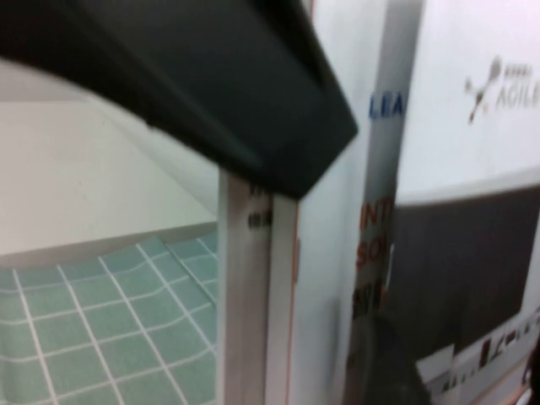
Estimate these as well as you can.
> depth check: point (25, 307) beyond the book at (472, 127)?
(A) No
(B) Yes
B
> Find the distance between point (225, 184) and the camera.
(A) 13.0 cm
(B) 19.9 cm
A
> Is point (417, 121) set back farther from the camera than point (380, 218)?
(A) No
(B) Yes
A
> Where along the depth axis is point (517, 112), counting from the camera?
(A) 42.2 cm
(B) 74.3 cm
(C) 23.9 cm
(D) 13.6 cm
D
